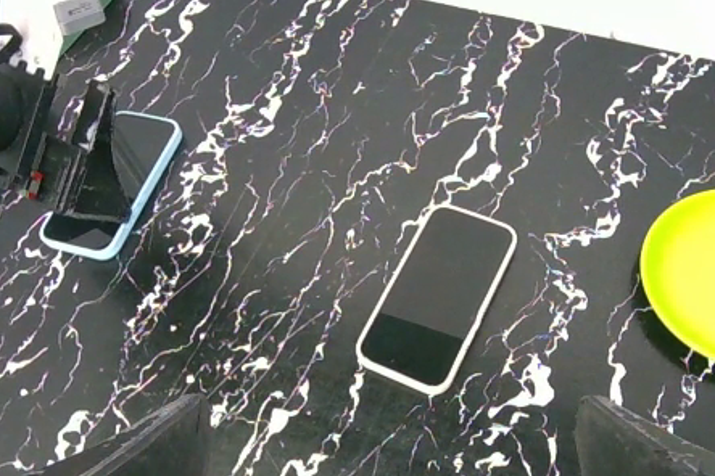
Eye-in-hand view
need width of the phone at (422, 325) 7.7cm
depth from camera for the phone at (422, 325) 47.2cm
